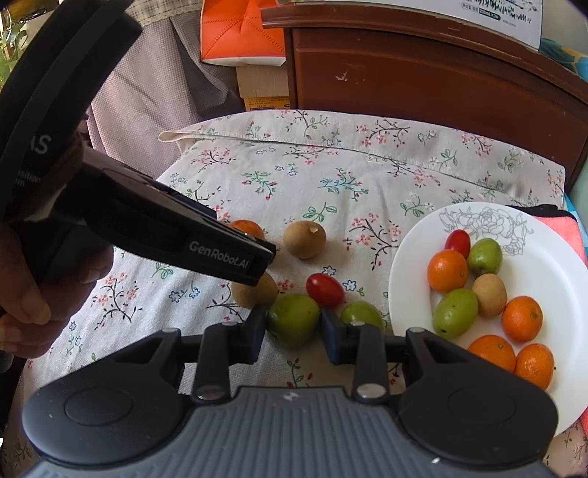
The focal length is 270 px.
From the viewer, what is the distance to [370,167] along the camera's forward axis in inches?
11.01

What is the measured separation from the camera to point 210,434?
0.043 meters

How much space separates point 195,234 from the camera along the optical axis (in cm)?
9.7

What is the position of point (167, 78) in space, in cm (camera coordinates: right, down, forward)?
(-22.3, -30.7, 39.1)

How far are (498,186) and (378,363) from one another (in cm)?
30.7

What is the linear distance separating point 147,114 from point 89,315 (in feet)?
1.395

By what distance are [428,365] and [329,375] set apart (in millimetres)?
92

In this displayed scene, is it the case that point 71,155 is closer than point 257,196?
Yes

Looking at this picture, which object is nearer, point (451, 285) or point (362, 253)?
point (451, 285)

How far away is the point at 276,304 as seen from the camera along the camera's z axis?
5.42 inches

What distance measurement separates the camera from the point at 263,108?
498mm

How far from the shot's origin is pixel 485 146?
0.247 m

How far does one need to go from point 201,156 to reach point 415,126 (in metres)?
0.262

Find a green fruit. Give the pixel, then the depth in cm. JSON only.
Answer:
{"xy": [294, 319], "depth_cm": 13.1}

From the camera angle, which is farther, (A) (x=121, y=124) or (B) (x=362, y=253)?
(A) (x=121, y=124)

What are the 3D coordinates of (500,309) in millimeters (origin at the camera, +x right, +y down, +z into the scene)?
(134, 39, 133)

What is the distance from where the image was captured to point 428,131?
0.267 m

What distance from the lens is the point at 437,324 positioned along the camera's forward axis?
140 mm
